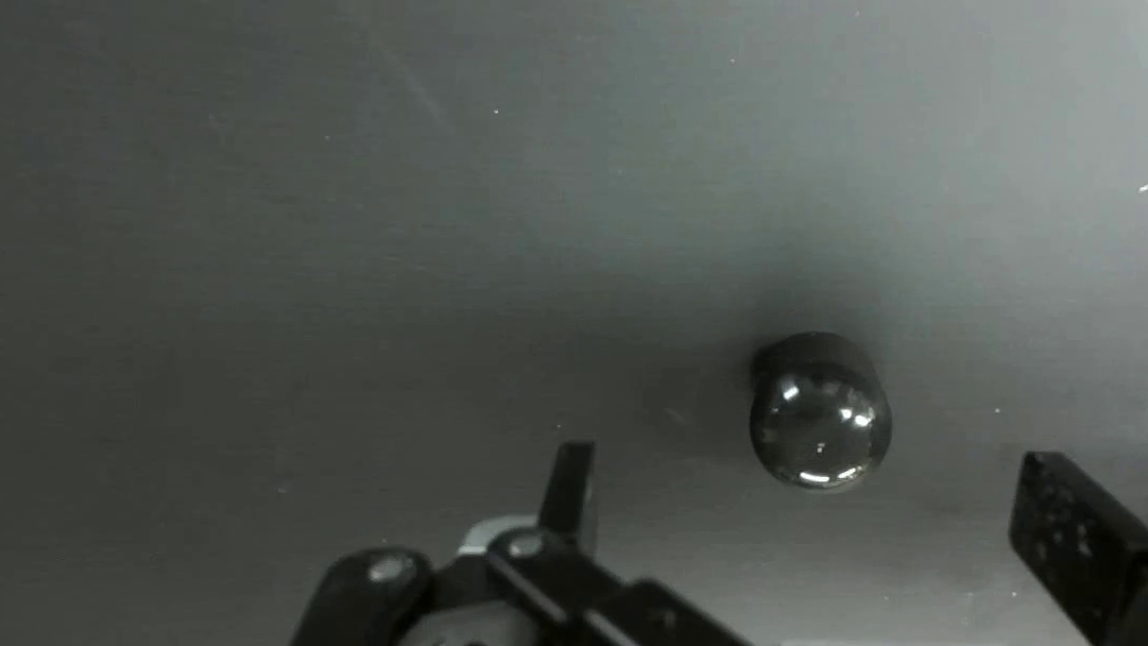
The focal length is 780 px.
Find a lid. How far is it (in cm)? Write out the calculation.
Position in the image: (819, 430)
Edge pixels: (751, 411), (890, 411)
Size in pixels = 890 - 751 = 139 px
Physical size: about 4.8 cm
Distance = focal length * physical size / size in pixels = 780 * 4.8 / 139 = 26.9 cm
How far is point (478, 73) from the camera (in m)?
0.293
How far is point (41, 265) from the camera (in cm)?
34.8
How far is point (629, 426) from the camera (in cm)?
33.8
